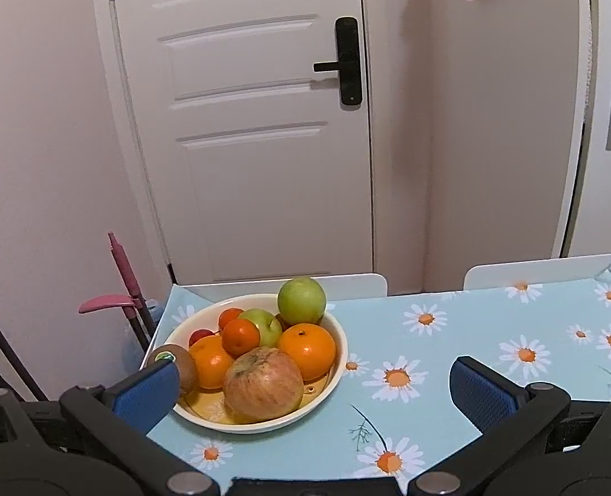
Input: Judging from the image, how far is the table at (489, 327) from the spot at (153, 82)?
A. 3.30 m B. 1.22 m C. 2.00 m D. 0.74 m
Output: B
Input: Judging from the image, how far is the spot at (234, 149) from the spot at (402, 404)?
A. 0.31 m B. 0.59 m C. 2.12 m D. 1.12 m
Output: D
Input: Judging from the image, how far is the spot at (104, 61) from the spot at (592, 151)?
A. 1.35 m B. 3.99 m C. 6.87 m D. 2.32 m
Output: A
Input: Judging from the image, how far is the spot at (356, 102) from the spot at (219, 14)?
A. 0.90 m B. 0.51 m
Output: B
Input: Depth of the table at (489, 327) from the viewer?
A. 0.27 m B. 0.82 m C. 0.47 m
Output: C
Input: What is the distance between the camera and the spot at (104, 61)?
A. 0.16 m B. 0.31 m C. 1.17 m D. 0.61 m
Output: C
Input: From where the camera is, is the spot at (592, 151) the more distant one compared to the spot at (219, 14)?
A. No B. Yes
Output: A
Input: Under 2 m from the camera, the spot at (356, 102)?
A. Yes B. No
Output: A
